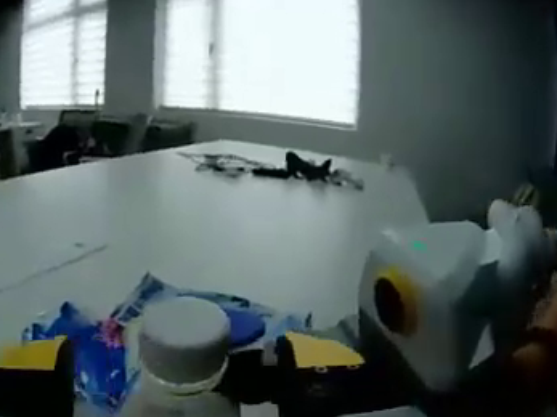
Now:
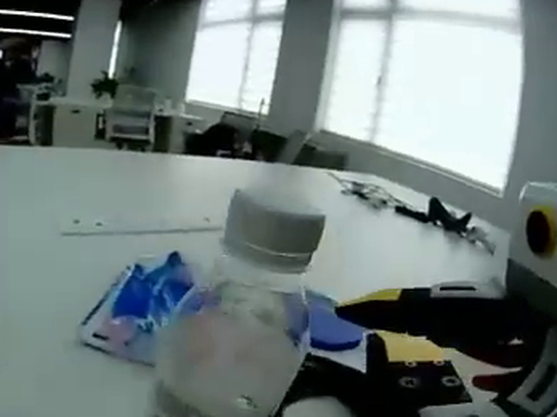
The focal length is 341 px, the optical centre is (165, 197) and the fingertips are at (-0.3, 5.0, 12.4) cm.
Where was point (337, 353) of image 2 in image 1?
[250, 344]
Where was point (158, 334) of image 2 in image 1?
[87, 397]
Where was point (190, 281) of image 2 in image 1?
[89, 325]
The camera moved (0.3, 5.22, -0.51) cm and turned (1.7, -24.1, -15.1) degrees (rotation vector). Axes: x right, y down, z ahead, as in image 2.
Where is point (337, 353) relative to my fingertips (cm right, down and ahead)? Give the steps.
Same point in image 1: (250, 344)
Lens distortion: too large to triangulate
Estimated depth: about 27.1 cm
Right of the camera: about 16.5 cm
Down from the camera: about 14.9 cm
From the fingertips = (right, down, depth) - fingertips = (16.5, 14.9, 27.1) - (-0.3, 5.0, 12.4) = (16.8, 9.9, 14.7) cm
If I closed now, would that point be between the fingertips? no
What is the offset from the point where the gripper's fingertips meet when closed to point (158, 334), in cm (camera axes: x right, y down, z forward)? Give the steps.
Same point in image 1: (87, 397)
Lens distortion: too large to triangulate
Estimated depth: about 24.3 cm
Right of the camera: about -0.6 cm
Down from the camera: about 10.3 cm
From the fingertips = (right, down, depth) - fingertips = (-0.6, 10.3, 24.3) - (-0.3, 5.0, 12.4) = (-0.3, 5.3, 11.9) cm
If I closed now, would that point be between the fingertips? no
